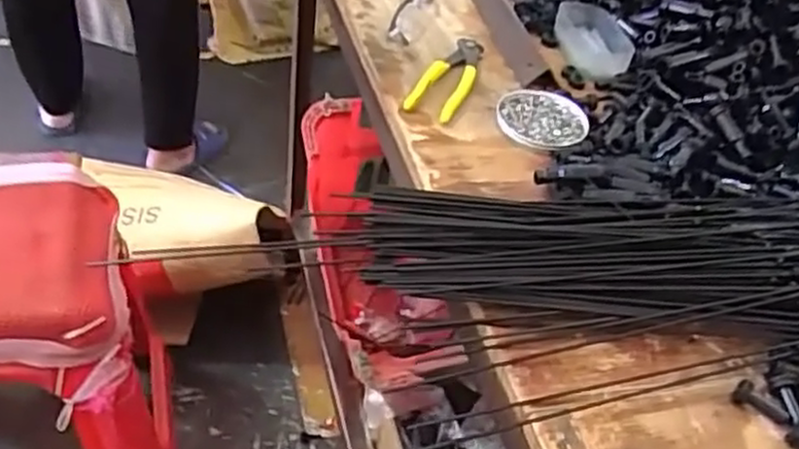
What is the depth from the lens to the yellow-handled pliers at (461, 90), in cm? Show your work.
Edges: (464, 37), (413, 111)
True size across the line of sight ≈ 9.2 cm
Size in the image = sqrt((464 - 413)^2 + (111 - 37)^2) = 90 px
Focal length ≈ 740 px
Depth = focal length * true size / size in the image = 740 * 9.2 / 90 = 75.6 cm
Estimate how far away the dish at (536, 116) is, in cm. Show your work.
Edges: (495, 117), (589, 124)
True size across the line of sight ≈ 9.3 cm
Size in the image = sqrt((589 - 495)^2 + (124 - 117)^2) = 94 px
Depth = focal length * true size / size in the image = 740 * 9.3 / 94 = 73.2 cm
